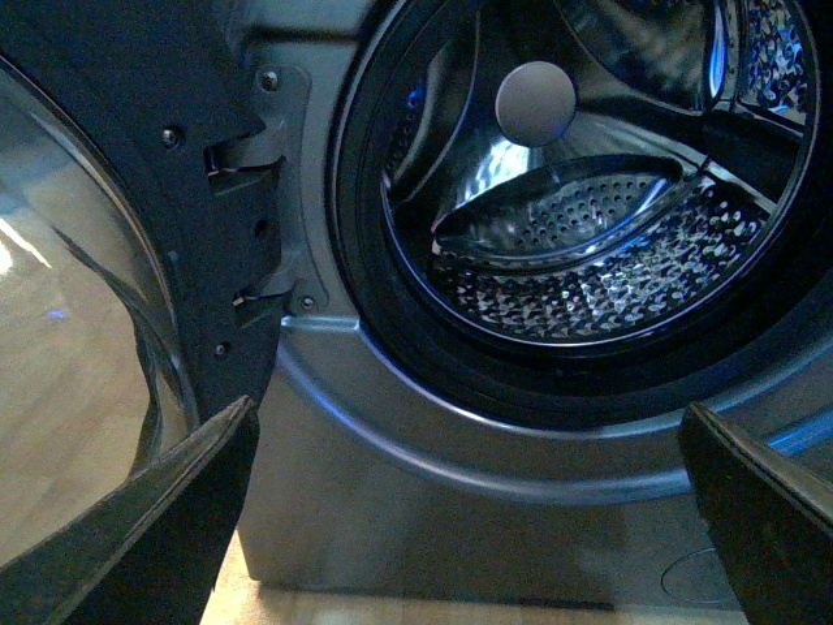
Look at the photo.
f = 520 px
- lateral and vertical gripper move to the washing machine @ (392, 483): left by 3.1 cm; down by 29.9 cm
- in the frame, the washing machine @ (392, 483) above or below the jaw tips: below
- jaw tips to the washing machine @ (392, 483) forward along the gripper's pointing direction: 25.6 cm
